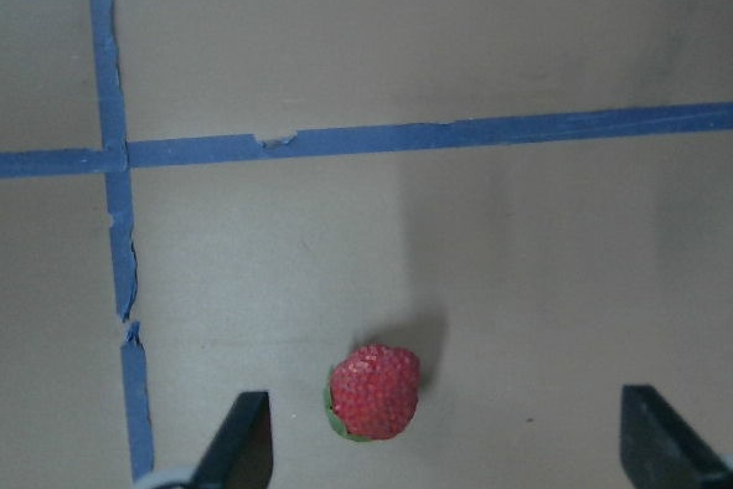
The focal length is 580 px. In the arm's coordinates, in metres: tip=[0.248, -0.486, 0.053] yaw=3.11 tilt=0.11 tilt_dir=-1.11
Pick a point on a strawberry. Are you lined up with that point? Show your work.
Strawberry: at (373, 387)
Where the gripper would land: (441, 346)
Gap right in the image ≈ -0.023 m
Gap up in the image ≈ -0.006 m
Image right, in the arm's axes = (cos(yaw), sin(yaw)) = (cos(3.11), sin(3.11)) = (-1.000, 0.032)
Image up, in the arm's axes = (-sin(yaw), cos(yaw)) = (-0.032, -1.000)
Move = gap right × image right + gap up × image up = -0.023 × (-1.000, 0.032) + (-0.006) × (-0.032, -1.000) = (0.023, 0.005) m
New position = tip + move = (0.248, -0.486) + (0.023, 0.005) = (0.271, -0.481) m
Distance to move = √(0.023² + 0.005²) = 0.024 m
Lined up (within 0.02 m)? 0.024 ≥ 0.02, so no
